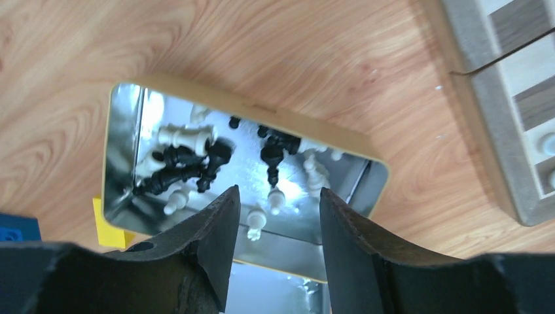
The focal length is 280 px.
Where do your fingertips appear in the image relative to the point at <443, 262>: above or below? above
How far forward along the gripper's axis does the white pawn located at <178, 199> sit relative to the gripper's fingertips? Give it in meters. 0.048
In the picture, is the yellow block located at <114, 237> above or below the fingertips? below
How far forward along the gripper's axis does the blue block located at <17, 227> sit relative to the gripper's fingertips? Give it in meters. 0.035
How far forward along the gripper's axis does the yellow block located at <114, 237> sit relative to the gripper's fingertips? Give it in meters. 0.023
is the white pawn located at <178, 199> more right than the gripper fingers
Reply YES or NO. NO
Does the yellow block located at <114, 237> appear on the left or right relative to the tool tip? left
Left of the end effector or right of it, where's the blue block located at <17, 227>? left
